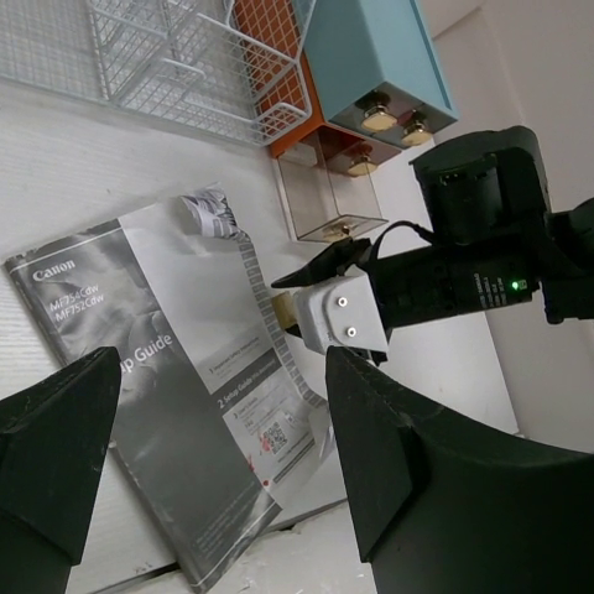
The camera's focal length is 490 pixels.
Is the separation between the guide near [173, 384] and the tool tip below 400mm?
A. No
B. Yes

B.

